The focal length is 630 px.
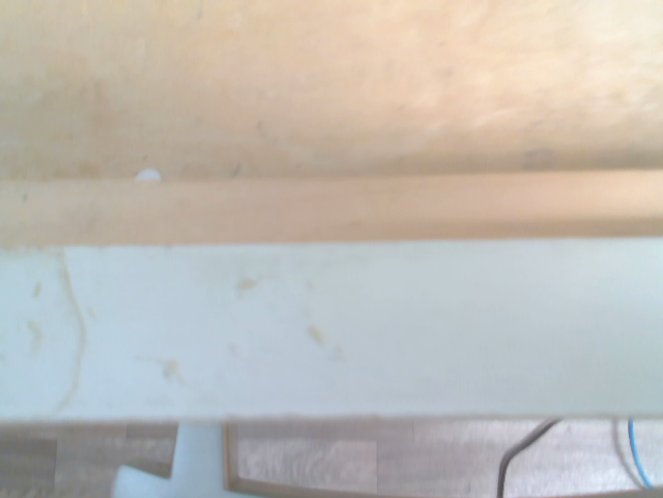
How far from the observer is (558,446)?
841mm

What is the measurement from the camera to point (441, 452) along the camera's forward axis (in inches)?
33.31

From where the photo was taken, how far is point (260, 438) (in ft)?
2.808

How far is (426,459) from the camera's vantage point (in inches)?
33.30

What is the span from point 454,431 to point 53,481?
54.3cm

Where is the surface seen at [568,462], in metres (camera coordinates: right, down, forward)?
(0.311, 0.288, 0.839)

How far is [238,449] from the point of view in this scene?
0.853m

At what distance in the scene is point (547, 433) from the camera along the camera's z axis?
0.844m

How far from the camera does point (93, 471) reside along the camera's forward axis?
0.853 m

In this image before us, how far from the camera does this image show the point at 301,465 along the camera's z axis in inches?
33.38

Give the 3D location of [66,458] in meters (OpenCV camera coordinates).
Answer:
(-0.360, 0.290, 0.859)

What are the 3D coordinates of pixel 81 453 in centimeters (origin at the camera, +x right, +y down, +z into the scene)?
(-34.1, 28.4, 86.0)

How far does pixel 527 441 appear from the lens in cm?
84.4

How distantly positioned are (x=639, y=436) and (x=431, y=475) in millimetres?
280
